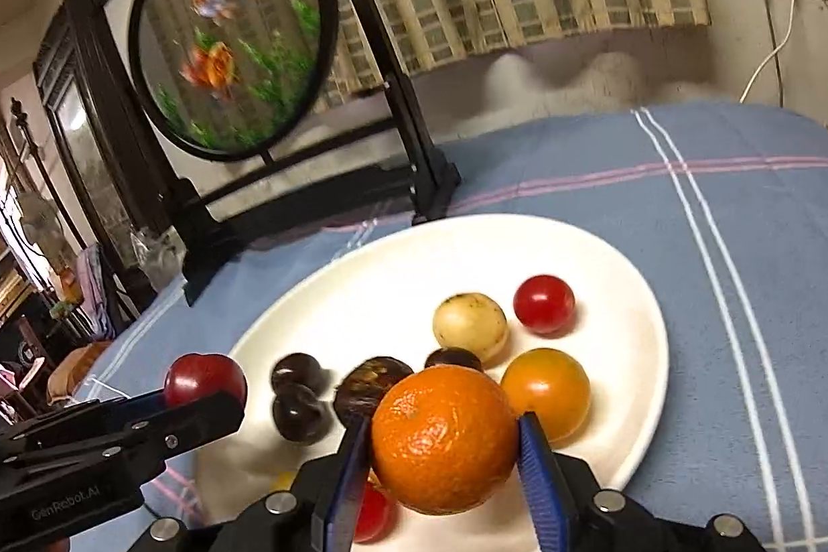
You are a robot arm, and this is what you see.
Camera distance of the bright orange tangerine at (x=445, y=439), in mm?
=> 104
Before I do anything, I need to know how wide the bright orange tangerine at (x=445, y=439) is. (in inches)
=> 1.6
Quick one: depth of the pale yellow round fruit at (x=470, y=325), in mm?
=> 194
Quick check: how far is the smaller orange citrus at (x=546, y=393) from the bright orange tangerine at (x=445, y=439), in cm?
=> 5.8
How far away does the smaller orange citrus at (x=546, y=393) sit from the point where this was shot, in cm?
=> 14.9
